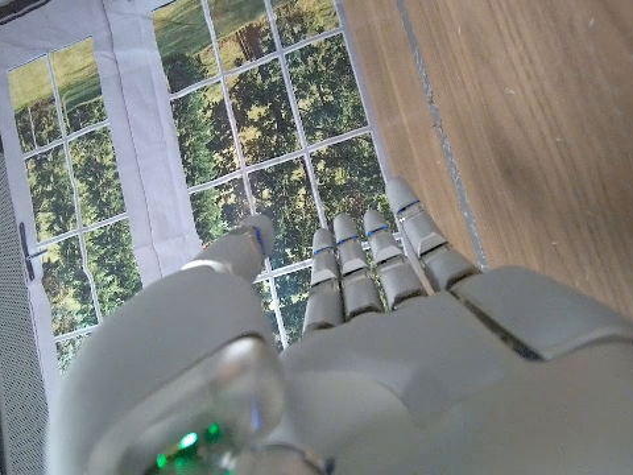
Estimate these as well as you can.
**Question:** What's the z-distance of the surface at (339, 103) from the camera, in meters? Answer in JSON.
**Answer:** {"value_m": 0.576}

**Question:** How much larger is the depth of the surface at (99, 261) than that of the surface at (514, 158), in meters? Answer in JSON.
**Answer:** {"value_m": 0.465}

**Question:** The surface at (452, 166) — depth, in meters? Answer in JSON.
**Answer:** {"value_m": 0.265}

